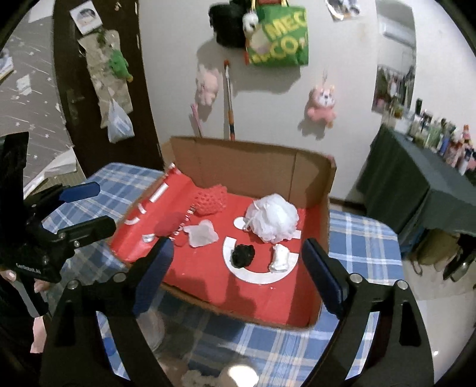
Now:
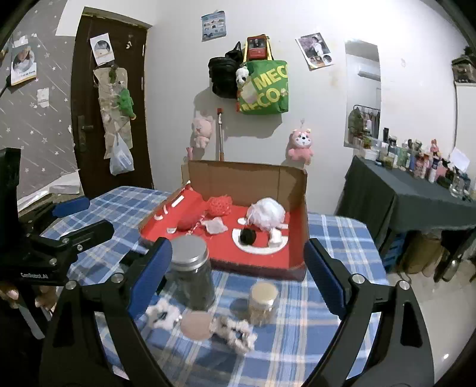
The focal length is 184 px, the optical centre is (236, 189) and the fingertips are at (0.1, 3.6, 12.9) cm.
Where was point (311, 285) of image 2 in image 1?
[313, 334]
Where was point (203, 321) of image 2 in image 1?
[175, 371]
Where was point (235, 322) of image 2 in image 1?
[210, 379]
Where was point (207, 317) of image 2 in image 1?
[180, 366]
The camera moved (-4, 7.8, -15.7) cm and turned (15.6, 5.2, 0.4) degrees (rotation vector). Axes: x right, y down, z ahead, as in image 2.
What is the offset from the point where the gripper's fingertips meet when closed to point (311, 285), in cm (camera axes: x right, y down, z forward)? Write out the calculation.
Same point in image 1: (313, 334)
Lens distortion: too large to triangulate
Depth by eye ≈ 29.0 cm
Right of the camera ≈ 14.0 cm
Down from the camera ≈ 17.8 cm
From the fingertips = (right, down, depth) - fingertips = (14.0, 17.8, 29.0) - (0.1, 3.6, 12.9) = (13.9, 14.2, 16.1) cm
Between the fingers? no
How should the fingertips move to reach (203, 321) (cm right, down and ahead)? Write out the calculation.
Same point in image 1: (175, 371)
Lens distortion: too large to triangulate
Depth by eye ≈ 22.6 cm
Right of the camera ≈ -5.1 cm
Down from the camera ≈ 20.2 cm
From the fingertips = (right, down, depth) - fingertips = (-5.1, 20.2, 22.6) - (0.1, 3.6, 12.9) = (-5.2, 16.6, 9.7) cm
Between the fingers? no
